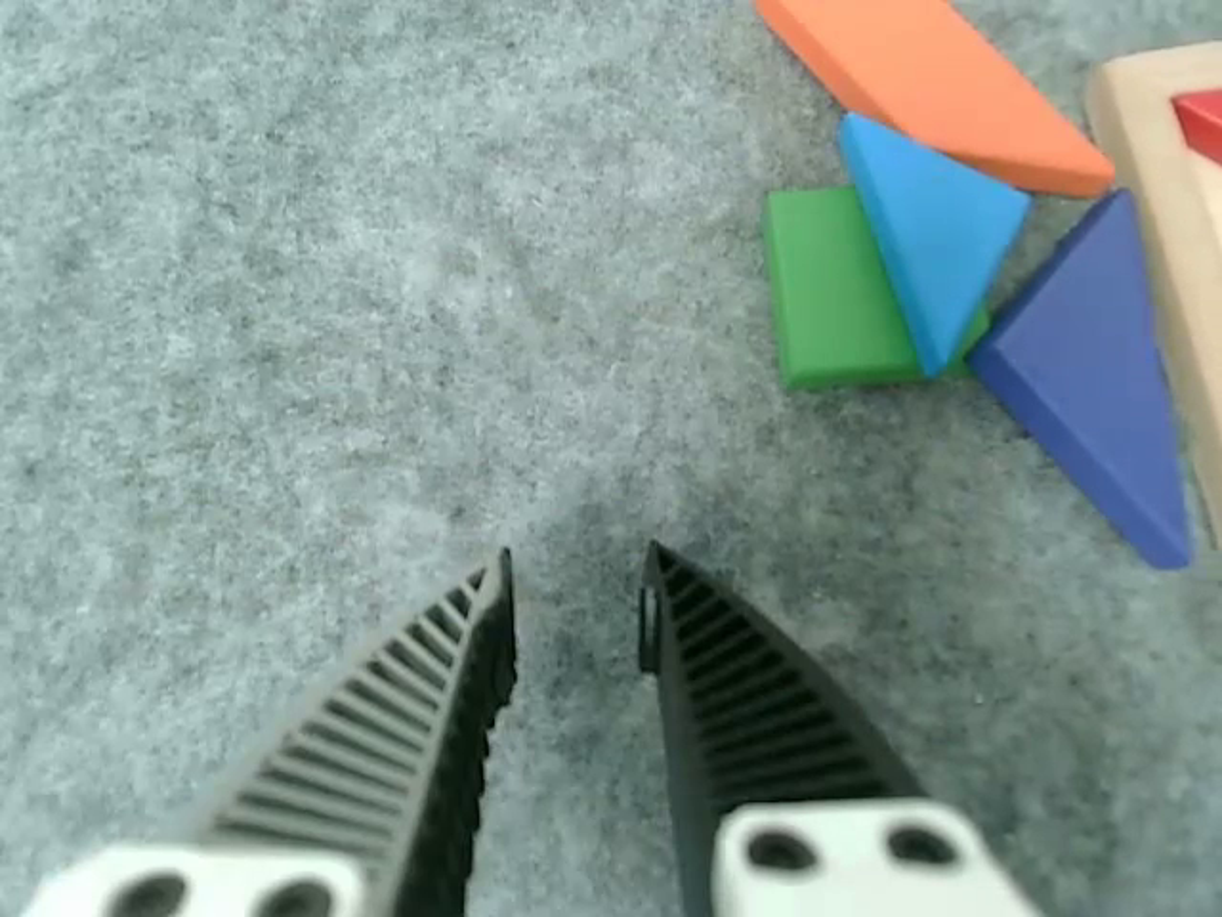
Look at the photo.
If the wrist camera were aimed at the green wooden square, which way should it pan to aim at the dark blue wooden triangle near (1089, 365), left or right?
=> Right
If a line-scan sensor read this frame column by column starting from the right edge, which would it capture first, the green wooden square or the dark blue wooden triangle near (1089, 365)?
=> The dark blue wooden triangle
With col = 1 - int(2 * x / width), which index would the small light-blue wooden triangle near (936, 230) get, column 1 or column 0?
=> Column 0
